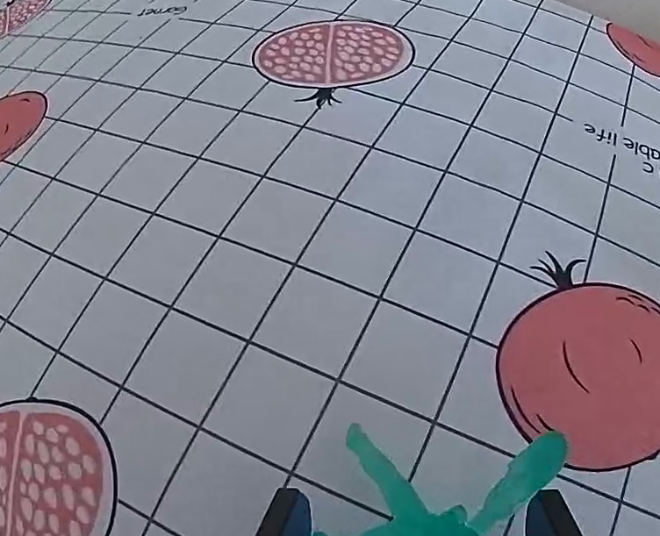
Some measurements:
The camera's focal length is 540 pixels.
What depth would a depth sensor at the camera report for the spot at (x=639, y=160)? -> 19.7 cm
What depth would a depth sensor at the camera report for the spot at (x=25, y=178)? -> 20.8 cm
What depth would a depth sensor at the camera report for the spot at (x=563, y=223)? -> 17.8 cm
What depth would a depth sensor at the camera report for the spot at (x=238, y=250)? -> 17.7 cm
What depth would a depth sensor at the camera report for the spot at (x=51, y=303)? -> 17.1 cm
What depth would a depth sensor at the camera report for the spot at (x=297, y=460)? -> 13.8 cm
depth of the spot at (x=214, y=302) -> 16.6 cm
